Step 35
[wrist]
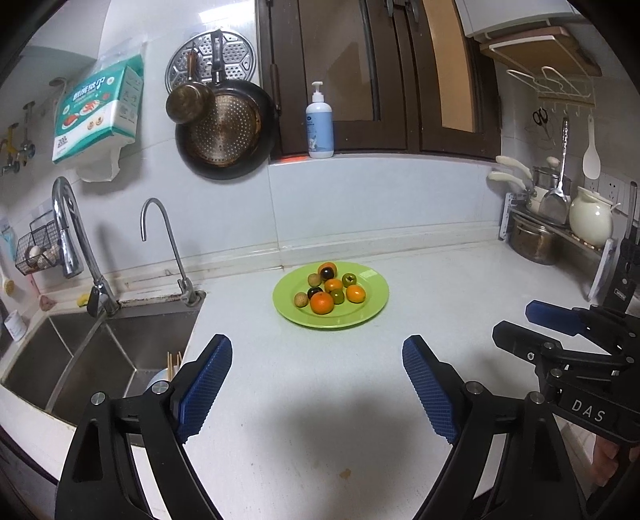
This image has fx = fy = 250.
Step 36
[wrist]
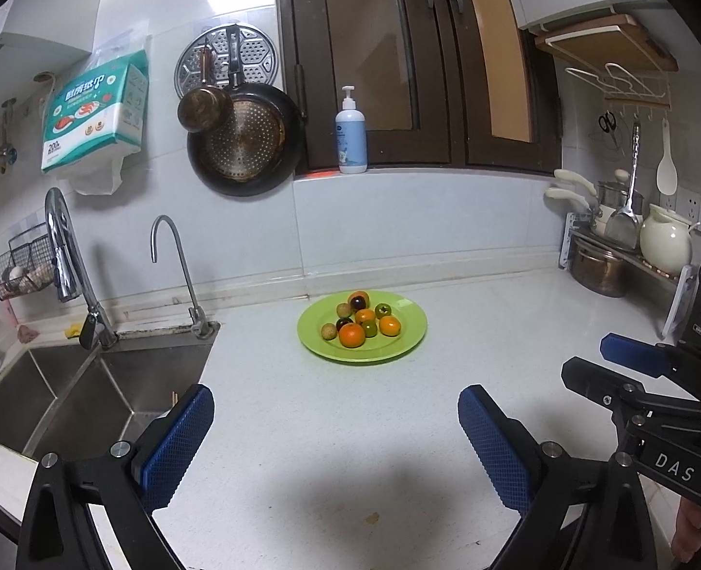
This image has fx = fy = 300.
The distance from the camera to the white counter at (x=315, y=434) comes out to 12.3 in.
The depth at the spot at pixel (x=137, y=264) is 21.8 in.
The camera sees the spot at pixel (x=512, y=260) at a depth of 26.8 in.
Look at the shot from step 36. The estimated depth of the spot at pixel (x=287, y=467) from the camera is 10.6 in.
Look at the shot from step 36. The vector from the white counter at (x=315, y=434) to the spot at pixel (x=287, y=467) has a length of 2.1 in.
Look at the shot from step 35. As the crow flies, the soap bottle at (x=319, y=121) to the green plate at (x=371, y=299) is 15.4 in.
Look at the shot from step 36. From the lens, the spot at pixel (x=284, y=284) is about 24.4 in away.
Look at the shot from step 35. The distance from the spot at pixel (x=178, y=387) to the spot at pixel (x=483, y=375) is 14.2 in.
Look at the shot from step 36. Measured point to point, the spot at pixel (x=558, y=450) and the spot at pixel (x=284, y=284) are 23.5 in apart.
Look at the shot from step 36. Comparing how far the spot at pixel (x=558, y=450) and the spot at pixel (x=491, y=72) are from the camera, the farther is the spot at pixel (x=491, y=72).
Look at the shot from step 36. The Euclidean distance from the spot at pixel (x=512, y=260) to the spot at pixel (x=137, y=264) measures 35.8 in.
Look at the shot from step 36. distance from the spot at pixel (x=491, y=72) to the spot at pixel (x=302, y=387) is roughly 32.8 in
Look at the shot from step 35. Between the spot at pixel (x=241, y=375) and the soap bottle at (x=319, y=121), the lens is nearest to the spot at pixel (x=241, y=375).
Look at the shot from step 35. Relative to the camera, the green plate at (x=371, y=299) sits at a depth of 17.3 in.
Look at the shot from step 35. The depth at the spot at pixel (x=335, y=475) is 7.4 in.
